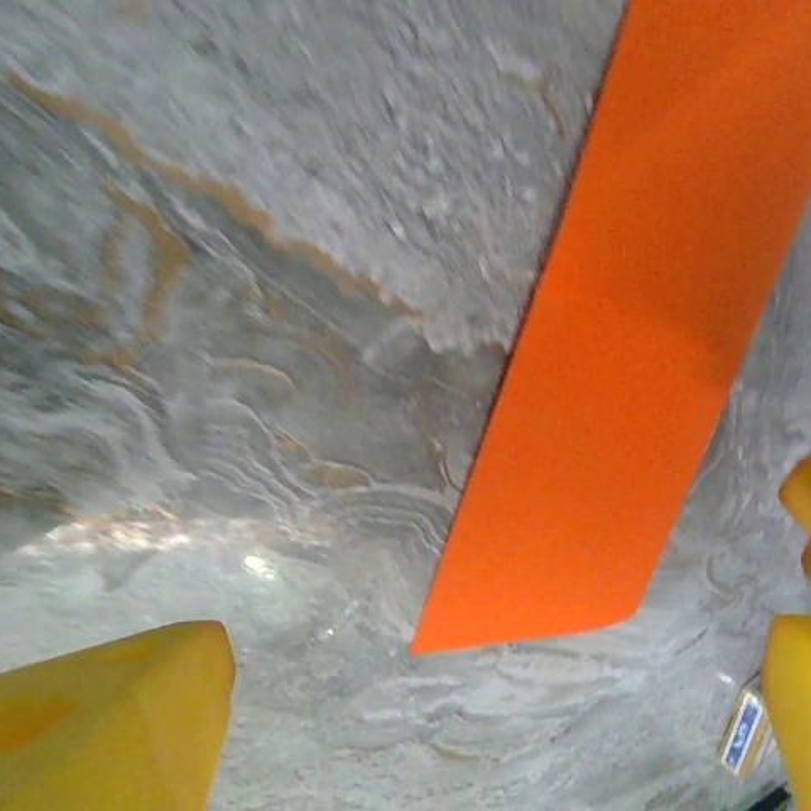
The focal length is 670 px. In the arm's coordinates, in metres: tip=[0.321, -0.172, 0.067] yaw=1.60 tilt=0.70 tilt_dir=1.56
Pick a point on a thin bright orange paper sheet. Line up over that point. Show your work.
Thin bright orange paper sheet: at (725, 93)
Spot straight below the gripper: (318, 490)
Gap right in the image ≈ 0.116 m
Gap up in the image ≈ 0.068 m
Image right, in the arm's axes = (cos(yaw), sin(yaw)) = (cos(1.60), sin(1.60)) = (-0.029, 1.000)
Image up, in the arm's axes = (-sin(yaw), cos(yaw)) = (-1.000, -0.029)
Move = gap right × image right + gap up × image up = 0.116 × (-0.029, 1.000) + 0.068 × (-1.000, -0.029) = (-0.071, 0.114) m
Target = tip + move = (0.321, -0.172) + (-0.071, 0.114) = (0.250, -0.058) m
Distance to move = √((-0.071)² + 0.114²) = 0.134 m
Lined up before moving (within 0.02 m)? 0.134 ≥ 0.02, so no
